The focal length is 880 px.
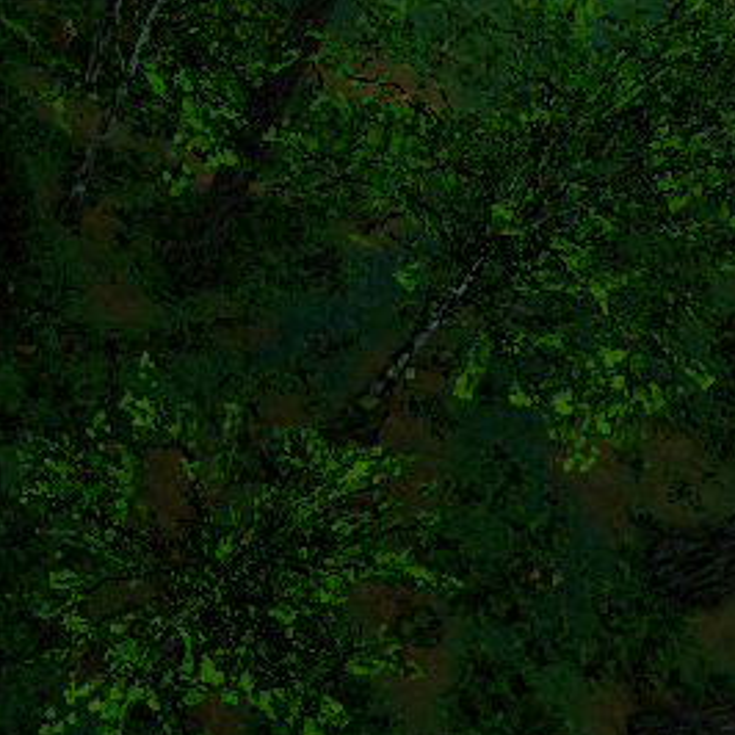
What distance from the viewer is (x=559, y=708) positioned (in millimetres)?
14075

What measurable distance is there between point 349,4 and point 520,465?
45.3ft

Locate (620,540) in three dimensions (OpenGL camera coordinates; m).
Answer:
(4.20, -3.13, -16.43)

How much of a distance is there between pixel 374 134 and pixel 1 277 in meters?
5.42

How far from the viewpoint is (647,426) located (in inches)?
730

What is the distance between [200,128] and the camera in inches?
461

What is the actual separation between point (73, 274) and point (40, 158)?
281cm

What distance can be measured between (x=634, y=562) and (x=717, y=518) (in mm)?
2209

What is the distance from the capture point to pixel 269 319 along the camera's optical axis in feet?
56.7

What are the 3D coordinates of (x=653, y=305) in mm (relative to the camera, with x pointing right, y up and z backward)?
(5803, 1104, -21279)

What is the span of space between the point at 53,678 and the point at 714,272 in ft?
59.5

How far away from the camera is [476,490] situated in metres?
16.4

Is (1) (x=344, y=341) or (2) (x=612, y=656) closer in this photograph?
(2) (x=612, y=656)

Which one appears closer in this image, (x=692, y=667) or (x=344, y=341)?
(x=692, y=667)

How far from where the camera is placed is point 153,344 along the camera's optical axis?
15274mm

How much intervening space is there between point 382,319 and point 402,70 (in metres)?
9.40

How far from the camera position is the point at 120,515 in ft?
29.0

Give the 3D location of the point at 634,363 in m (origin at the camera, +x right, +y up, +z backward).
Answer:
(3.12, -0.07, -12.08)

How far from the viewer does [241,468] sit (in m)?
14.2

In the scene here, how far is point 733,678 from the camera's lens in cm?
1573
